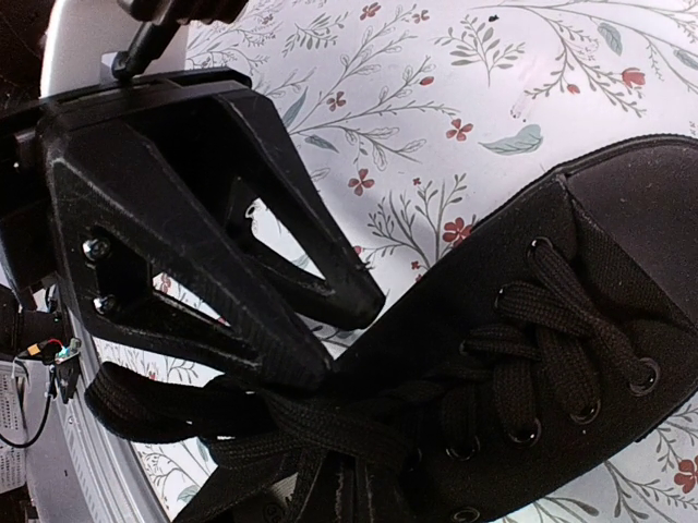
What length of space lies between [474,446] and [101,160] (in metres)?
0.108

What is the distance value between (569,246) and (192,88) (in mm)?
117

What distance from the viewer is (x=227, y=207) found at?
11.5 cm

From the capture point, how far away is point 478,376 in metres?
0.087

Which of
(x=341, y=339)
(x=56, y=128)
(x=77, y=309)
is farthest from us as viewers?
(x=341, y=339)

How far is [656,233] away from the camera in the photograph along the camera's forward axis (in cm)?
7.3

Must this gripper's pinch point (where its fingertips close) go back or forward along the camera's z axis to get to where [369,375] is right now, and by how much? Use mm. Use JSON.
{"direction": "forward", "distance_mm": 21}

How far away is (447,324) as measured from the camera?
10.7 centimetres

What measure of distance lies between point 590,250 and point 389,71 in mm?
155

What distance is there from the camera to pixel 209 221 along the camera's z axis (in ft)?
0.248

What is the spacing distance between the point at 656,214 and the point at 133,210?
0.124 metres

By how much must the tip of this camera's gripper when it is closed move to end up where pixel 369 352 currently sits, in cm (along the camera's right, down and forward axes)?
(0.5, -2.2, 2.7)

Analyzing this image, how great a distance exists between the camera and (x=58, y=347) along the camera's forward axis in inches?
14.51

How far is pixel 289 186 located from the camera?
100 millimetres

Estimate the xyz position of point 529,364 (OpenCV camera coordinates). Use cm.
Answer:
(4.3, 2.6, 8.1)

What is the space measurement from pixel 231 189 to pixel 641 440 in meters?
0.163

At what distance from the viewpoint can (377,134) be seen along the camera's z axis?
0.185 meters

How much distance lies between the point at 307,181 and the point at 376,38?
15.6cm

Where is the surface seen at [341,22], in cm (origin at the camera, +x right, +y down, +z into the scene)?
(-0.6, -16.9, 22.9)

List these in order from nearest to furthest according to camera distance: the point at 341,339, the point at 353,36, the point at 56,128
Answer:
the point at 56,128, the point at 341,339, the point at 353,36

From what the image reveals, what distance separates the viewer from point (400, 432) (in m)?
0.089

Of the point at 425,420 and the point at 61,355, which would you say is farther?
the point at 61,355

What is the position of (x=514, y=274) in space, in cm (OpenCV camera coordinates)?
(4.6, 0.4, 9.8)

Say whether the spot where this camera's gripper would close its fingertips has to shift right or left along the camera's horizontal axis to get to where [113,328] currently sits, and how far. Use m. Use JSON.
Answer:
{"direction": "left", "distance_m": 0.069}

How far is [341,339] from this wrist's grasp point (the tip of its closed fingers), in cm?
7.5

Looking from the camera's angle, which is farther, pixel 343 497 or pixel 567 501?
pixel 567 501
